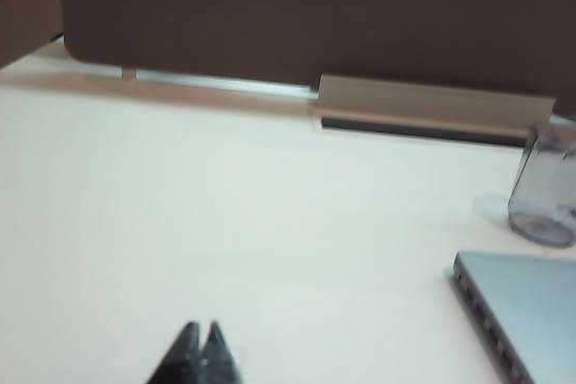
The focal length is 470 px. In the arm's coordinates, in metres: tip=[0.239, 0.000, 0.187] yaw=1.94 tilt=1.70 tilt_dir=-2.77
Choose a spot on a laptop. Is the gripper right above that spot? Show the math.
Laptop: at (520, 297)
Where the gripper would land: below the picture
Offset right in the picture ≈ 0.219 m
Offset up in the picture ≈ 0.212 m
Picture right, in the arm's axes = (cos(yaw), sin(yaw)) = (cos(1.94), sin(1.94)) = (-0.361, 0.933)
Picture up, in the arm's axes = (-sin(yaw), cos(yaw)) = (-0.933, -0.361)
Move = offset right * picture right + offset up * picture up = 0.219 * (-0.361, 0.933) + 0.212 * (-0.933, -0.361) = (-0.277, 0.128) m
Target = tip + move = (0.239, 0.000) + (-0.277, 0.128) = (-0.038, 0.128) m
Length of the move = sqrt((-0.277)^2 + 0.128^2) = 0.305 m
Lined up (within 0.02 m)? 0.305 >= 0.02, so no
